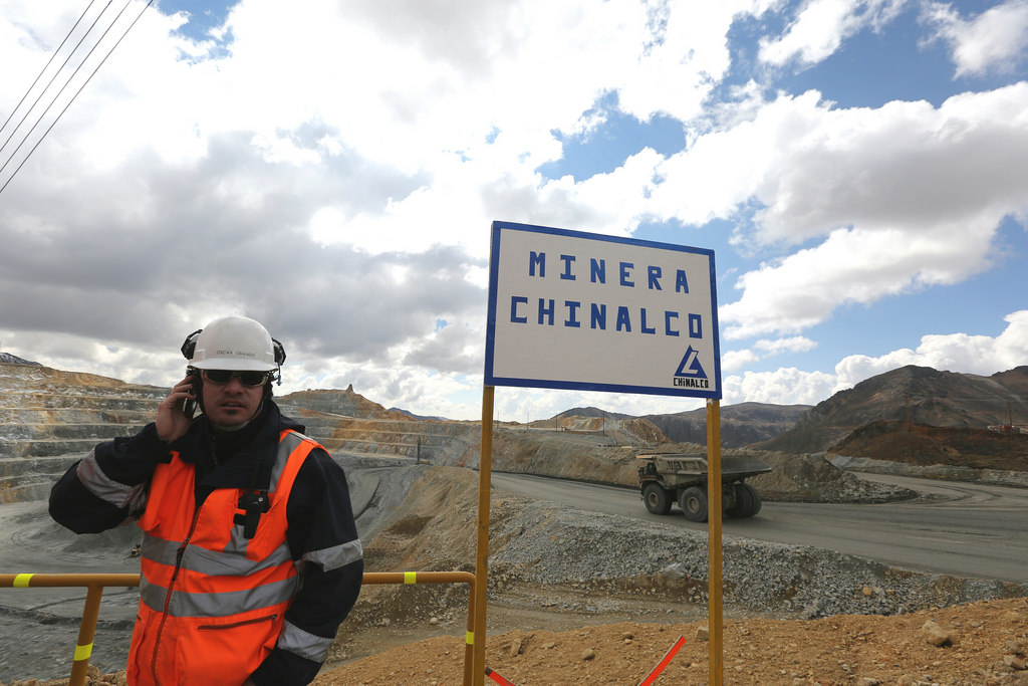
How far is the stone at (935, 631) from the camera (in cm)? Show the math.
Edge pixels: (922, 625), (951, 645)
True span ≈ 29.6 cm
Span in the image = √((951 - 922)² + (645 - 625)²) = 35 px
Focal length ≈ 530 px
Depth = focal length · true span / span in the image = 530 · 29.6 / 35 = 448.2 cm
